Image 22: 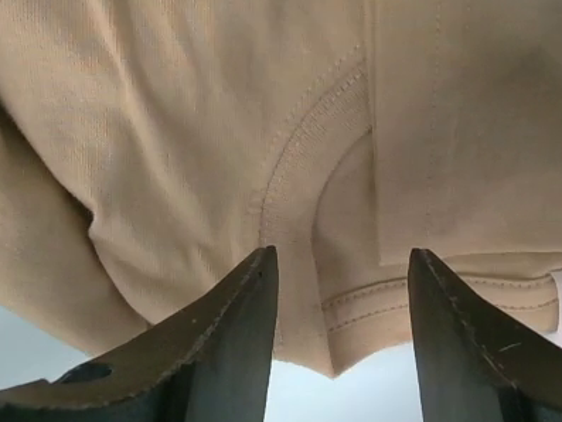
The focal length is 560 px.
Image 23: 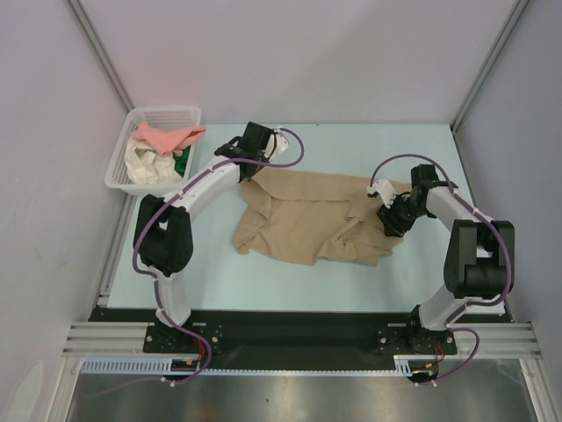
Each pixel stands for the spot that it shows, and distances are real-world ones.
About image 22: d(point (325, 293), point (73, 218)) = 8 centimetres
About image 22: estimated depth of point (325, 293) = 18 centimetres
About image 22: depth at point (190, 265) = 17 centimetres
